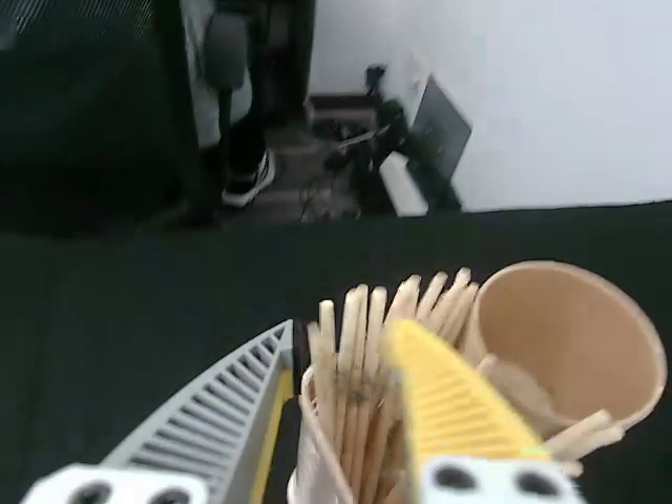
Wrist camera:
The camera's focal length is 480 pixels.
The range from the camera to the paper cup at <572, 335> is 225 mm.
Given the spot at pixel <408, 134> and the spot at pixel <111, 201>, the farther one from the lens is the spot at pixel <408, 134>.
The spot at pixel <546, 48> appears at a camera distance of 822 mm.
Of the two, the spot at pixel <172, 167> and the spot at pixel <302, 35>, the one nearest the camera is the spot at pixel <172, 167>.
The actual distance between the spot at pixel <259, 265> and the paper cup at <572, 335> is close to 266 mm.
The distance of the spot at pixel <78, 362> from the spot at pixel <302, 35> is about 1170 mm.
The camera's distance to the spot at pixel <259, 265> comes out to 425 mm.
